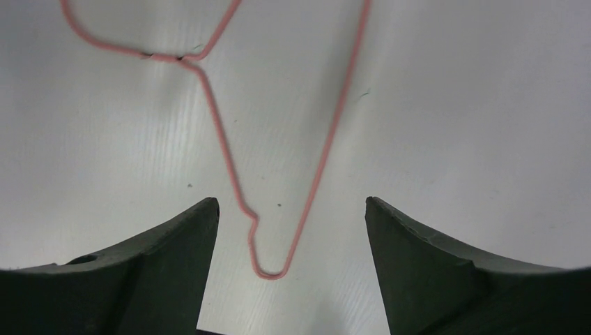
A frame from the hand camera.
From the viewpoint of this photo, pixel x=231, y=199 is 0.284 meters away.
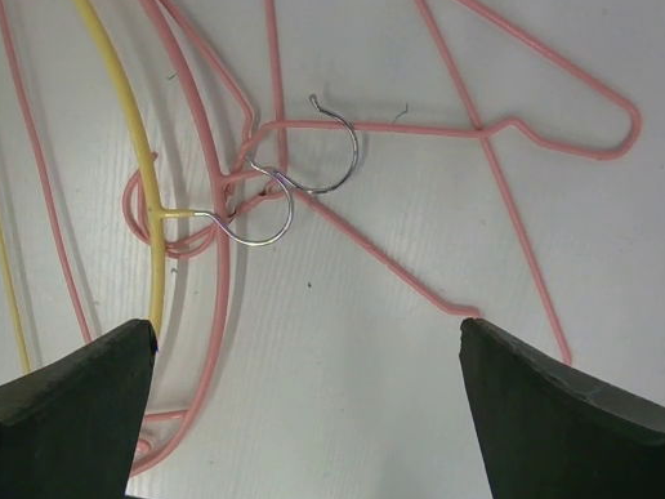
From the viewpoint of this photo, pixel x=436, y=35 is 0.325 meters away.
